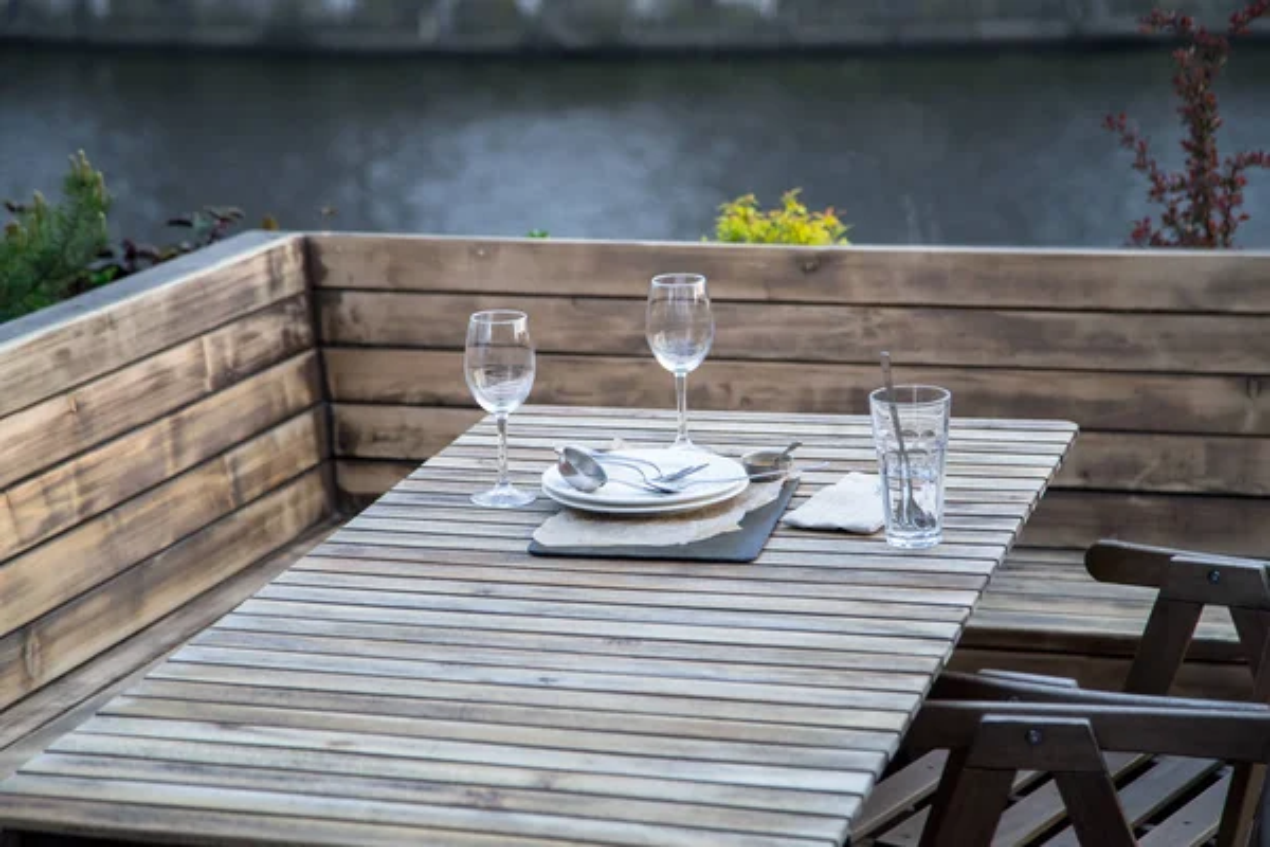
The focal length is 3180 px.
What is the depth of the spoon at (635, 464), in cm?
437.2
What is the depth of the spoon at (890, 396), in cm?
390.3
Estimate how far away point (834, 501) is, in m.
4.111
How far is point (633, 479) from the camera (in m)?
4.178
